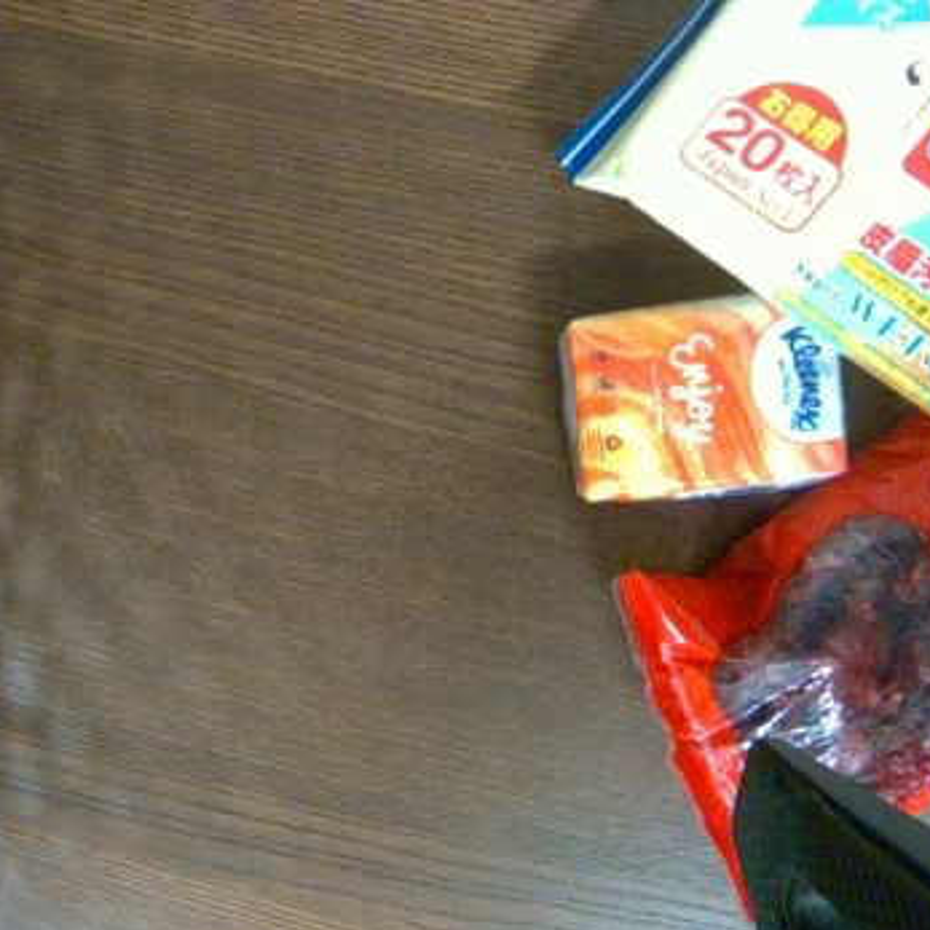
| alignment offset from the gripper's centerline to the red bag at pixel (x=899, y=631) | 15.1 centimeters to the right, then 7.1 centimeters down |
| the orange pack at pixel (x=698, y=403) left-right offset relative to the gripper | 9.6 centimeters to the right |
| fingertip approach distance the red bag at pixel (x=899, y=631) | 12.9 centimeters |
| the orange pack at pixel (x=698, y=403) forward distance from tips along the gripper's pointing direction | 16.2 centimeters |
